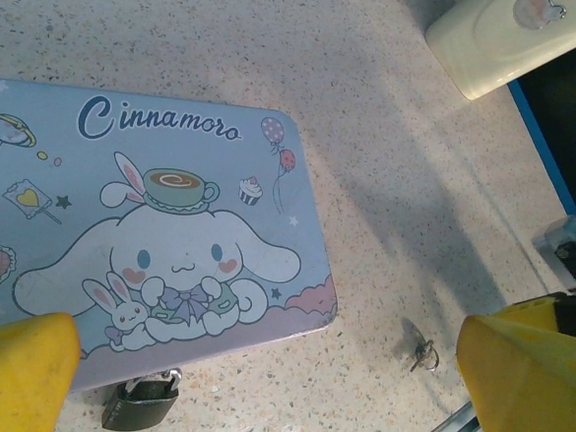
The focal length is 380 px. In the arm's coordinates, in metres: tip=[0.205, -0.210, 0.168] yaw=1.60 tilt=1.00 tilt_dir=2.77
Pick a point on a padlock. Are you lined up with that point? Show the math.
Padlock: at (139, 404)
Where the gripper would land, going straight down: (163, 344)
Offset right in the image ≈ 0.005 m (as if seen from straight overhead; perspective puts the point's pixel left of the landing spot)
Offset up in the image ≈ -0.026 m
Image right, in the arm's axes = (cos(yaw), sin(yaw)) = (cos(1.60), sin(1.60)) = (-0.029, 1.000)
Image up, in the arm's axes = (-sin(yaw), cos(yaw)) = (-1.000, -0.029)
Move = offset right × image right + offset up × image up = 0.005 × (-0.029, 1.000) + (-0.026) × (-1.000, -0.029) = (0.026, 0.006) m
Goal = tip + move = (0.205, -0.210) + (0.026, 0.006) = (0.231, -0.204) m
Distance to move = √(0.026² + 0.006²) = 0.027 m
Lined up (within 0.02 m)? 0.027 ≥ 0.02, so no
